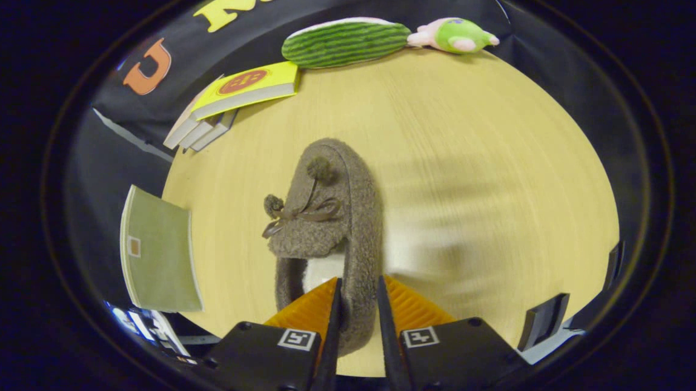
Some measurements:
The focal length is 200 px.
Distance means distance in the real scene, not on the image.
Going straight from the spot at pixel column 410, row 283 to the spot at pixel column 505, row 196 covers 14 centimetres.
In camera coordinates, the spot at pixel column 345, row 104 has a depth of 30 centimetres.
Comparing the spot at pixel column 234, row 221 and the spot at pixel column 496, row 287, the smaller distance from the camera belongs to the spot at pixel column 496, row 287.
The spot at pixel column 496, row 287 lies at a distance from the spot at pixel column 234, row 221 of about 36 centimetres.
From where the picture was taken, the spot at pixel column 505, row 196 is about 15 centimetres away.
Depth-wise, of the spot at pixel column 351, row 141 and the spot at pixel column 410, row 283, the nearer is the spot at pixel column 410, row 283.
